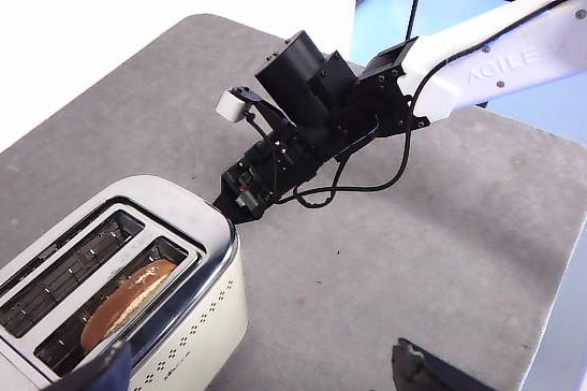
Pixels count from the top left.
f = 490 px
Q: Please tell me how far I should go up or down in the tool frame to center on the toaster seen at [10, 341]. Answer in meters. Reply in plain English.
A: It's 0.12m down.
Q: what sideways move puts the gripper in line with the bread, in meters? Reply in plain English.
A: Best guess: 0.12m left.
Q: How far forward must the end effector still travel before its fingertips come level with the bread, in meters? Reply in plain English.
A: Looks like 0.24m.
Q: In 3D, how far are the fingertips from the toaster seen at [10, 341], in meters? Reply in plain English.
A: Distance is 0.32m.
